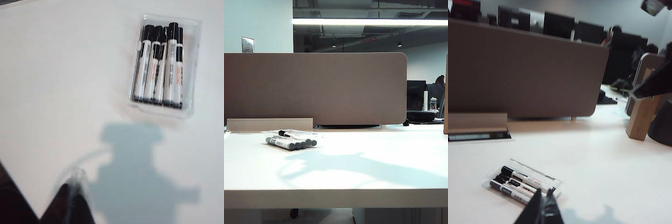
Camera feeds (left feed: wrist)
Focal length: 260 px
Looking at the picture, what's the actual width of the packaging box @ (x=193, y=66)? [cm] The packaging box @ (x=193, y=66) is approximately 10.4 cm in width.
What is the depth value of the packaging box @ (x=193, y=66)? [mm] The packaging box @ (x=193, y=66) lies at roughly 429 mm from the camera.
